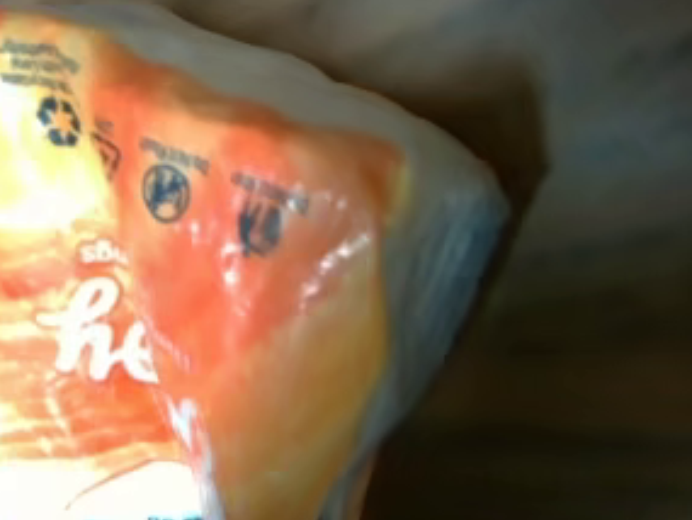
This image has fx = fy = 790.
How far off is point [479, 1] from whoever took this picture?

0.077 metres

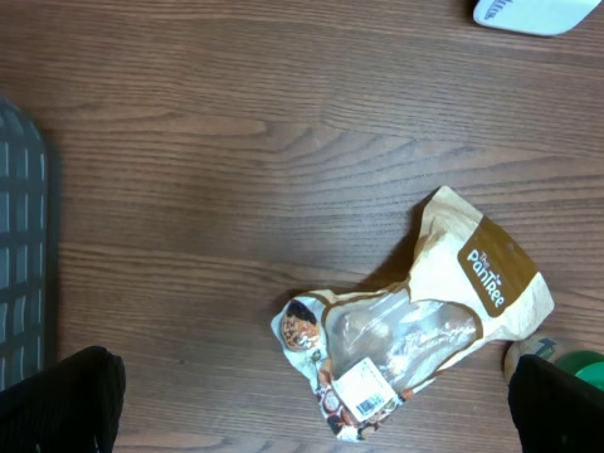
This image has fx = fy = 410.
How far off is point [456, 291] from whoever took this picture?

0.317 metres

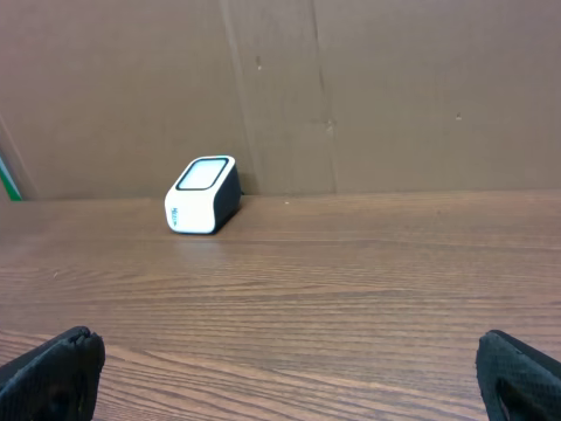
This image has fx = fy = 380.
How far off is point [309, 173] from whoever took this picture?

0.664 metres

